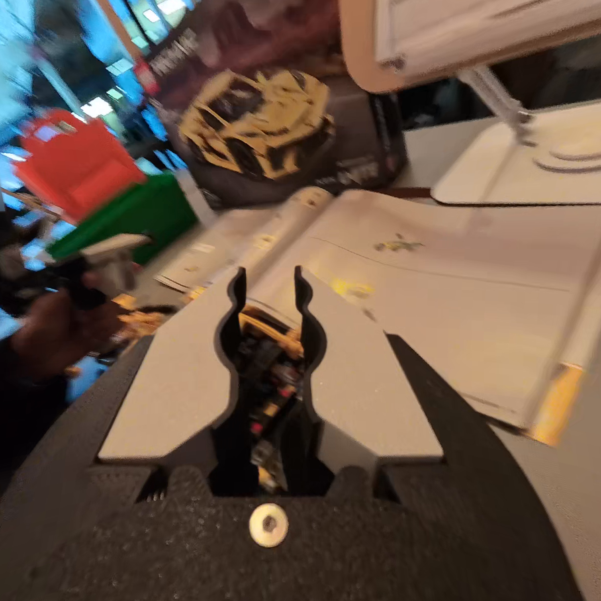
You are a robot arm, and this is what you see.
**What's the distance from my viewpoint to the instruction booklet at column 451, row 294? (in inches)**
10 in.

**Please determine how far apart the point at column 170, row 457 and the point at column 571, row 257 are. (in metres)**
0.28 m.

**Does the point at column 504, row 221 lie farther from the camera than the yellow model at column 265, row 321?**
Yes.

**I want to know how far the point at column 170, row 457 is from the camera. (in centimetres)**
6 cm.

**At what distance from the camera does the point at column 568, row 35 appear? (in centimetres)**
20 cm.

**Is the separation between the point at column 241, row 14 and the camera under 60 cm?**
Yes.

